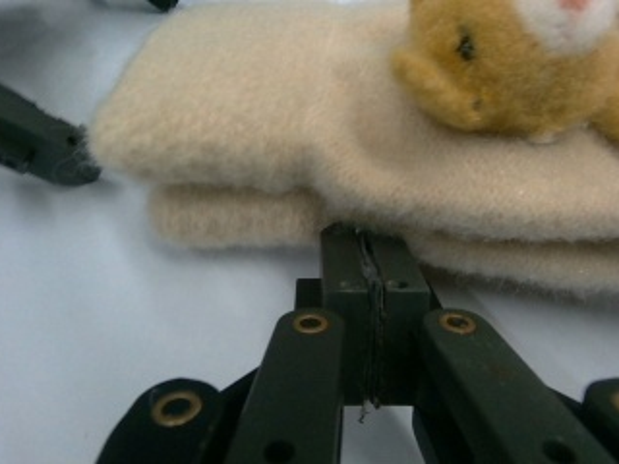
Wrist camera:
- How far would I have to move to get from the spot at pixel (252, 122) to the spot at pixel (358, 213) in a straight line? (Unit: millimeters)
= 35
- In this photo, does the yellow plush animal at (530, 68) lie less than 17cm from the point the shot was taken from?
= yes
